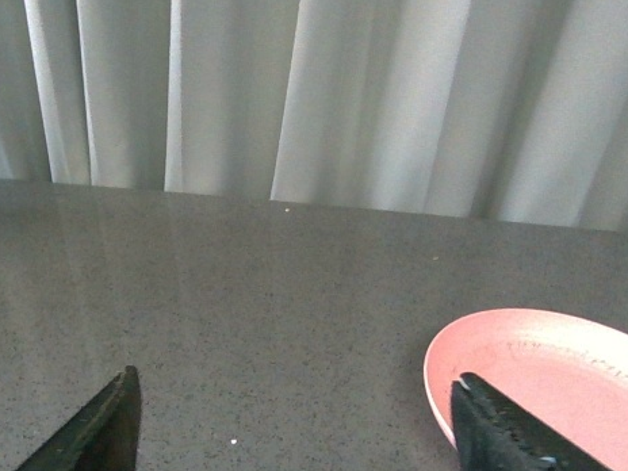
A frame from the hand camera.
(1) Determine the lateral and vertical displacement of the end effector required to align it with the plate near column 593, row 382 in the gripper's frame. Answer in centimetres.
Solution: To line the gripper up with the plate near column 593, row 382 in its own frame, it should move 27.8 centimeters right and 22.4 centimeters down.
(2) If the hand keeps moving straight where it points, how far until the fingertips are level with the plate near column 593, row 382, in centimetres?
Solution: To be level with the plate near column 593, row 382, the gripper must still advance 25.7 centimeters.
